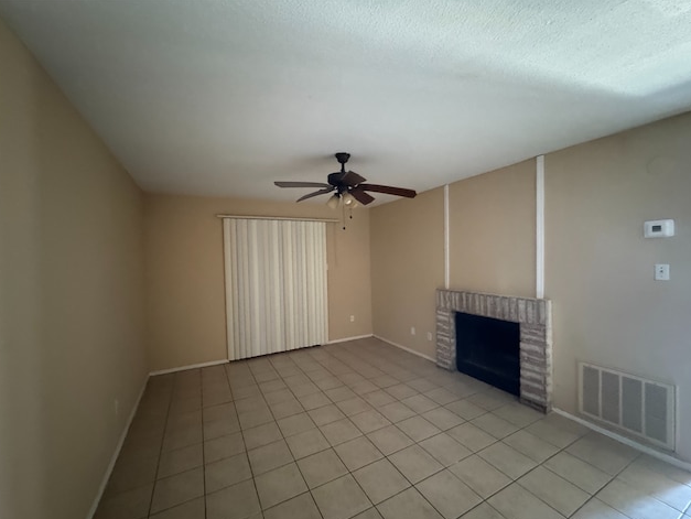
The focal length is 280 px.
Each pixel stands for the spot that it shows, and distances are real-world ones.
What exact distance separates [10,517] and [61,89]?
76.4 inches

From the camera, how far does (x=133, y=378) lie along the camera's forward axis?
9.41ft

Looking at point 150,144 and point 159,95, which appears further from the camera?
point 150,144

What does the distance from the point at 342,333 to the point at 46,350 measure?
4086 millimetres

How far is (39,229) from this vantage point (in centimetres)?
127

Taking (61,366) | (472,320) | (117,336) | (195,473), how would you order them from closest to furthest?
(61,366), (195,473), (117,336), (472,320)

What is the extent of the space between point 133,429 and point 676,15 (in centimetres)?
437

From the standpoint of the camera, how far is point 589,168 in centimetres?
239

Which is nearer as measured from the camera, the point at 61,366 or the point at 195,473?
the point at 61,366

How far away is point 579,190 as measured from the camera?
245 centimetres

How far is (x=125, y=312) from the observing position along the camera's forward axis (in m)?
2.63

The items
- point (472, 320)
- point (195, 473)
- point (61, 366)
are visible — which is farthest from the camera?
point (472, 320)

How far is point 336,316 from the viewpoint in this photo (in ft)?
16.4

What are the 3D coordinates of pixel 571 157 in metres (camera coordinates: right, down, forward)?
(2.04, -0.92, 2.50)

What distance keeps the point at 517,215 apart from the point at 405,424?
239 centimetres

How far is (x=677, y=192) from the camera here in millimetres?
1954

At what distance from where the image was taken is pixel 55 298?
55.1 inches

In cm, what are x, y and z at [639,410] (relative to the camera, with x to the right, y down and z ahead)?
(227, 116, 212)

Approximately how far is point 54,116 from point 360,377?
11.5 feet

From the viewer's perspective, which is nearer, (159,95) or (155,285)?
(159,95)

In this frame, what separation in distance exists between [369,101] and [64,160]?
1.76m

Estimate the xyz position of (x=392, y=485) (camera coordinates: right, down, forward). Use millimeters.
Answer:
(315, 1506, 1824)

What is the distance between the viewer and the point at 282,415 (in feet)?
8.77
